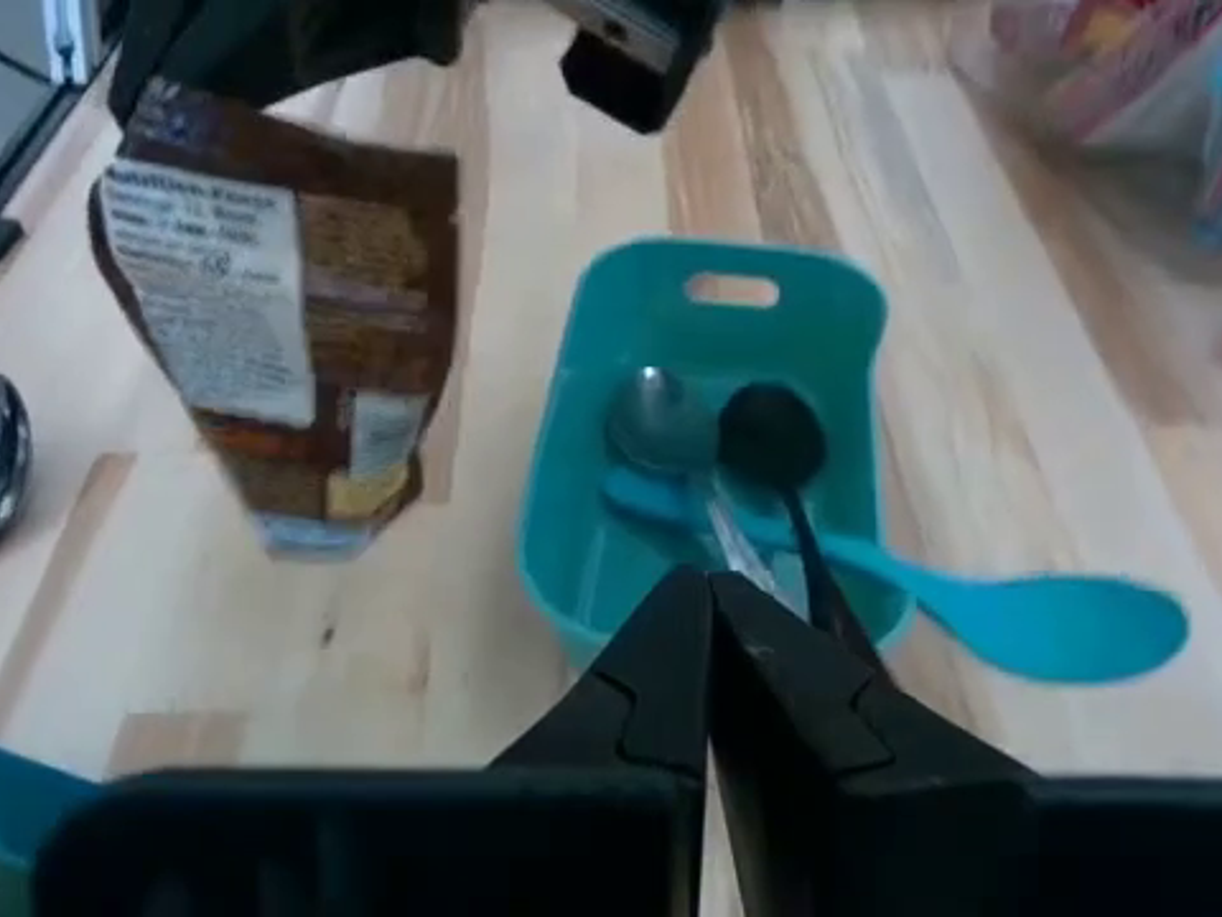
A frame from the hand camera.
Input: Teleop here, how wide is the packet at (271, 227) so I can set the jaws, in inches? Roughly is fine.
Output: 3 in
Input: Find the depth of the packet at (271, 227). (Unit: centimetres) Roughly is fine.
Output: 16 cm
